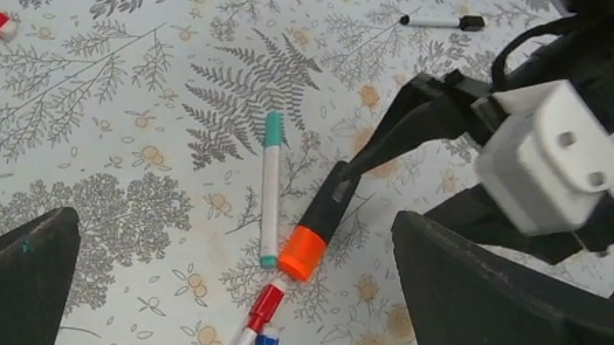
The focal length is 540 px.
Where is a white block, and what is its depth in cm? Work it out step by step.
Pixel: (553, 152)
Endpoints: (491, 196), (595, 118)
Apparent size = sqrt((595 - 491)^2 + (196 - 118)^2) = 130 px
Real size ≈ 5.0 cm
Depth = focal length * real size / apparent size = 540 * 5.0 / 130 = 20.8 cm
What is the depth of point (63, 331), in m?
0.323
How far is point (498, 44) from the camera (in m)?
0.580
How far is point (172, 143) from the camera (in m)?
0.396
